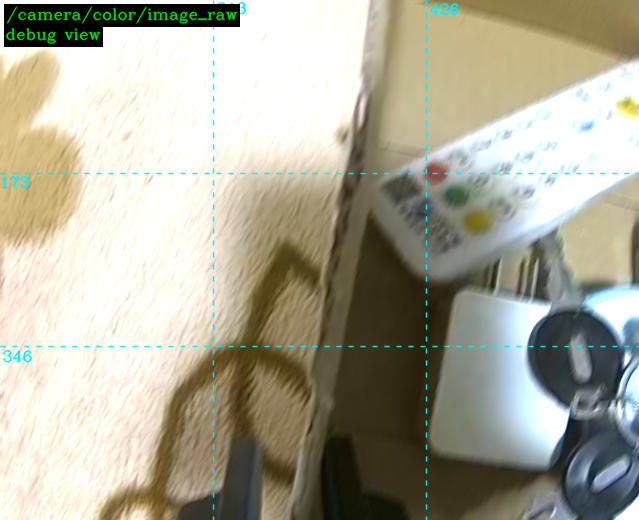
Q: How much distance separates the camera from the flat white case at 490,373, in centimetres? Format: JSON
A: {"estimate_cm": 15.1}
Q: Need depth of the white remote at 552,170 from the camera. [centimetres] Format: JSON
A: {"estimate_cm": 16.3}
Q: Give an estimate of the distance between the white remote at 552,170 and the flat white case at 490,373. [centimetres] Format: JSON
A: {"estimate_cm": 6.8}
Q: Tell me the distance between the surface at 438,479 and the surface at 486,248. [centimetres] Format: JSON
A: {"estimate_cm": 7.4}
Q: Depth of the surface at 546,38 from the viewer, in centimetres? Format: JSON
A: {"estimate_cm": 19.7}
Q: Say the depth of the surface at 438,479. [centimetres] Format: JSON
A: {"estimate_cm": 16.1}
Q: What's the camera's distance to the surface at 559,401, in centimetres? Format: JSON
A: {"estimate_cm": 14.1}
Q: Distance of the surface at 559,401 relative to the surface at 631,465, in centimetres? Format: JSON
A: {"estimate_cm": 3.3}
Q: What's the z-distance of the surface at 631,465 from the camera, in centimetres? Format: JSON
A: {"estimate_cm": 13.6}
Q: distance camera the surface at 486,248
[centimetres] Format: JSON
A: {"estimate_cm": 15.7}
